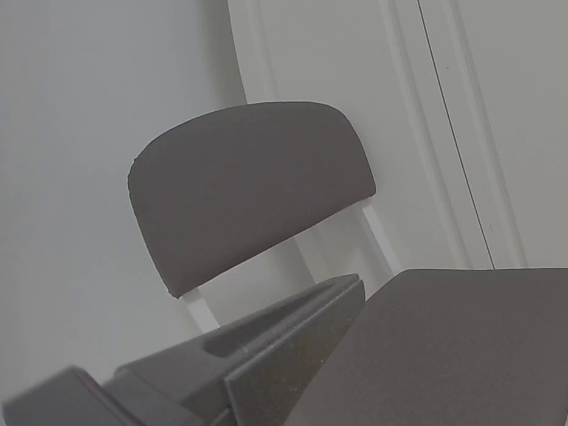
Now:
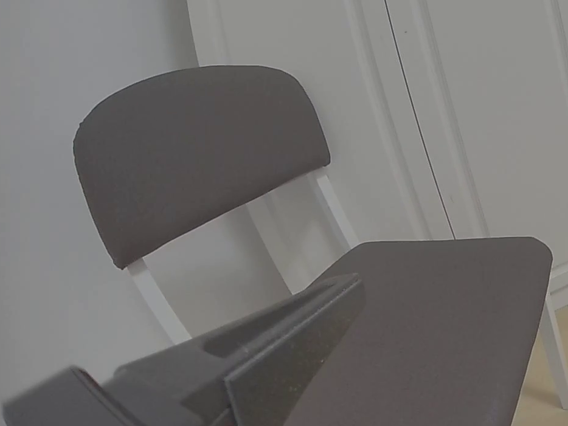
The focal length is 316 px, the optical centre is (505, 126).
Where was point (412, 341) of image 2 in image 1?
[462, 368]
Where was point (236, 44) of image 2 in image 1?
[283, 79]
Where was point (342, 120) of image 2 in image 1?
[386, 152]
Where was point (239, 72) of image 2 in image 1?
[289, 108]
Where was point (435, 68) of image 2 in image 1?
[476, 102]
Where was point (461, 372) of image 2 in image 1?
[512, 398]
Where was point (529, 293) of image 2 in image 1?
out of view
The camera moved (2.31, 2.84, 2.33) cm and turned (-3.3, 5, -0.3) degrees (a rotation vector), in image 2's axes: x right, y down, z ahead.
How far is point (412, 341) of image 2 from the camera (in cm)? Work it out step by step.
Match in image 1: (462, 368)
Lens distortion: too large to triangulate
Depth by eye ~ 29.0 cm
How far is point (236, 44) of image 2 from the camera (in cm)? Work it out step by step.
Match in image 1: (283, 79)
Lens distortion: too large to triangulate
Depth by eye ~ 47.5 cm
